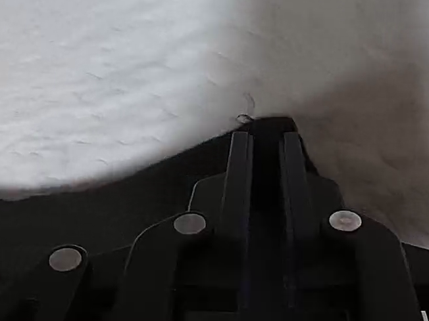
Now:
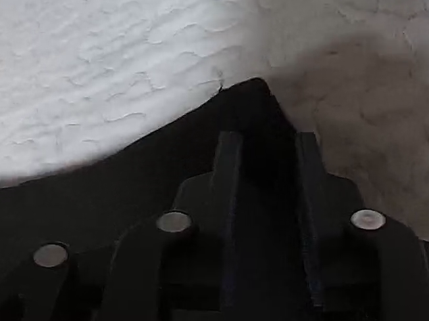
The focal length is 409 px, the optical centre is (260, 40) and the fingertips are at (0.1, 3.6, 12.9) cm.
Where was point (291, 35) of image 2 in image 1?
[314, 71]
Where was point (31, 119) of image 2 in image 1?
[36, 131]
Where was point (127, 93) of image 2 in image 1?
[140, 116]
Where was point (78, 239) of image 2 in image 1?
[92, 246]
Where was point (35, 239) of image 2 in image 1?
[44, 248]
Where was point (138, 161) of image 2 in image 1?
[153, 185]
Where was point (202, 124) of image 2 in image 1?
[219, 147]
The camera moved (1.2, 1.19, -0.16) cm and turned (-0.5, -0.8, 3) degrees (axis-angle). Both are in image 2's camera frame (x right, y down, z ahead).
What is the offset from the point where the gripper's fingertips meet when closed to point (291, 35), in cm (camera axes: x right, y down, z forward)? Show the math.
Match in image 1: (314, 71)
Lens distortion: small
With the camera's turn undone = (314, 71) rotated by (0.5, 0.8, -3) degrees = (321, 64)
Parallax in x = 321 - 291 = 30 px
Pixels from centre = 321 - 260 = 61 px
Depth = (focal length · move right - pixels from centre · move ahead) / parallax = (409 · 1.2 - 61 · (-0.16)) / 30 = (490.8 - (-9.76)) / 30 = 500.56 / 30 = 16.7 cm
Right of the camera = (x - centre x) · depth / focal length = (291 - 260) · 16.7 / 409 = 1.3 cm
Down from the camera = (y - centre y) · depth / focal length = (35 - 40) · 16.7 / 409 = -0.2 cm
Offset = (right, down, depth) - fingertips = (1.3, -0.2, 16.7) - (0.1, 3.6, 12.9) = (1.2, -3.8, 3.8) cm
Would closing now pinch that exact spot? no
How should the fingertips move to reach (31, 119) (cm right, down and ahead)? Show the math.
Match in image 1: (36, 131)
Lens distortion: too large to triangulate
Depth ≈ 22.7 cm
Right of the camera ≈ -14.6 cm
Down from the camera ≈ 5.0 cm
Offset = (right, down, depth) - fingertips = (-14.6, 5.0, 22.7) - (0.1, 3.6, 12.9) = (-14.7, 1.4, 9.8) cm
Would closing now pinch that exact spot? no
